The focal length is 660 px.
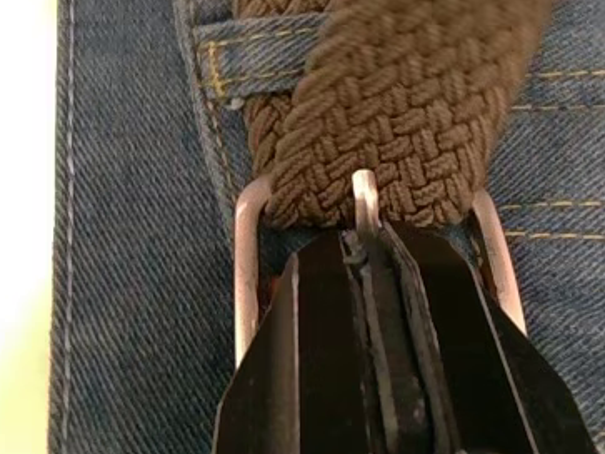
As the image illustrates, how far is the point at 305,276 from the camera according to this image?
0.245 feet

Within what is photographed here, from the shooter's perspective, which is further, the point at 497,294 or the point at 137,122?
the point at 137,122

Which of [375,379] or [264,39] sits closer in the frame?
[375,379]

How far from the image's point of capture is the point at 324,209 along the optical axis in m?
0.10

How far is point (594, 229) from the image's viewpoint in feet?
0.36

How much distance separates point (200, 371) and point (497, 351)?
5.2 centimetres

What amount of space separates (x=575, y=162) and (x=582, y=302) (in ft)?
0.08

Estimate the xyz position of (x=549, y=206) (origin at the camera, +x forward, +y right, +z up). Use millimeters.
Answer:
(112, 43, 4)

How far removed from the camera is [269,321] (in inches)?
2.80

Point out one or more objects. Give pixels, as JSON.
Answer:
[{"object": "buckle", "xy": [359, 249]}]

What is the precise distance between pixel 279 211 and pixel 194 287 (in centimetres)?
2.1

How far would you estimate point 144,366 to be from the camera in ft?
0.34

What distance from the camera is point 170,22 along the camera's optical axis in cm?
12.5

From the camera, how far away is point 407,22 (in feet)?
0.27

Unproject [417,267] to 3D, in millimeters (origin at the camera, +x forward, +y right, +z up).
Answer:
(74, 13, -5)

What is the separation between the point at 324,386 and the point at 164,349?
0.160ft

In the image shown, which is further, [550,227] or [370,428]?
[550,227]

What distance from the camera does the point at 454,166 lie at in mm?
92
